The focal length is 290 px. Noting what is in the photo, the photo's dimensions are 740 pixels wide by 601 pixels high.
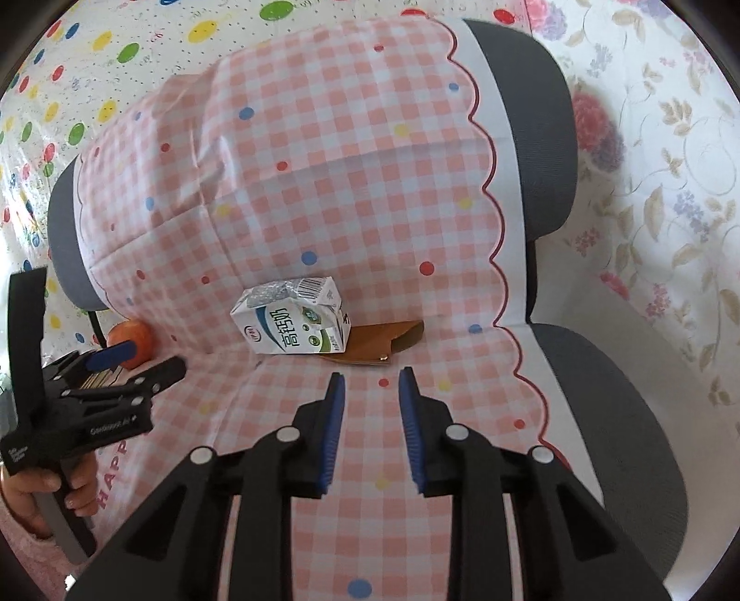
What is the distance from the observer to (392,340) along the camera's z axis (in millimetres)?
278

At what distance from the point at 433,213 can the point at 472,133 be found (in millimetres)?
89

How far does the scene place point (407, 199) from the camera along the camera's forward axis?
0.247 metres

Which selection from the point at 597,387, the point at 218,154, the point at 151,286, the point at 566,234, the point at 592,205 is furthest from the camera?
the point at 566,234

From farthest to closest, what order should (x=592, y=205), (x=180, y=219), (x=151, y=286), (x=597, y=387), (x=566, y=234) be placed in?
(x=566, y=234)
(x=592, y=205)
(x=151, y=286)
(x=180, y=219)
(x=597, y=387)

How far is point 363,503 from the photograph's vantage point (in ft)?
0.539

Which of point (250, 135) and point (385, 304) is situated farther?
point (385, 304)

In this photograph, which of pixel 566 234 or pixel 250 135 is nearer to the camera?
pixel 250 135

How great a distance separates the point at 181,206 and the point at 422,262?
10.00 inches

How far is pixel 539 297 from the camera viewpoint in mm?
603

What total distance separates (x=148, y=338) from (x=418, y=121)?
0.446 metres

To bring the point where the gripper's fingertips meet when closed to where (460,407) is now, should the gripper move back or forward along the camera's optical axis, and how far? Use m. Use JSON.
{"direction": "forward", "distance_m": 0.090}

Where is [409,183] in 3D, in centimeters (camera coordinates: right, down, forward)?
(3.6, -11.6, 23.9)

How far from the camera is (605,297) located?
0.390 m

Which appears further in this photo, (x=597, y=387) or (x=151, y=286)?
(x=151, y=286)

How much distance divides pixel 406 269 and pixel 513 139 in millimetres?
174

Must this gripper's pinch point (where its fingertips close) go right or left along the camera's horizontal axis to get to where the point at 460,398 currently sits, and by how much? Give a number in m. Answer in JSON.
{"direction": "right", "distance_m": 0.077}

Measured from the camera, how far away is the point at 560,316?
536 mm

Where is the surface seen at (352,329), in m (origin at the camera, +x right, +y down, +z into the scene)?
(-0.018, 0.019, 0.301)

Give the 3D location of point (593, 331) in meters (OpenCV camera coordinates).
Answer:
(0.444, 0.039, 0.436)

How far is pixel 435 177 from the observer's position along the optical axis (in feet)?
0.770

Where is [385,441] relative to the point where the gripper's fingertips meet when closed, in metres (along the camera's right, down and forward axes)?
(0.011, 0.064, 0.077)

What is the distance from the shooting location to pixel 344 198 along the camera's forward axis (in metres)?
0.244

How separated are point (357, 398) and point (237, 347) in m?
0.183

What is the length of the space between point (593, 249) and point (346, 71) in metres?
0.493

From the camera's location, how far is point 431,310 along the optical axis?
0.296 meters

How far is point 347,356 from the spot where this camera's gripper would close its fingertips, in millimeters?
149
